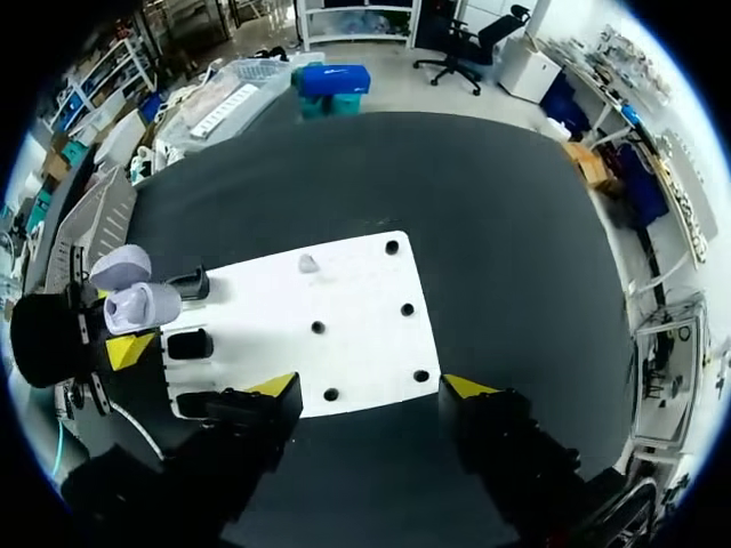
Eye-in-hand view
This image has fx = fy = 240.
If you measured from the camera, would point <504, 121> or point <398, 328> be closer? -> Point <398, 328> is nearer.
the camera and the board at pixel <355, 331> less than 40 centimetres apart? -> yes
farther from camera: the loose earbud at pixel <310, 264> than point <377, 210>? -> no
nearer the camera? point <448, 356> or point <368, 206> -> Closer: point <448, 356>
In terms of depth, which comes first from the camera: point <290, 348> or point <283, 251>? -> Point <290, 348>, it seems.
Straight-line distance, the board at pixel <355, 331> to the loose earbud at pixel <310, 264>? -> Just about 7.3 centimetres.
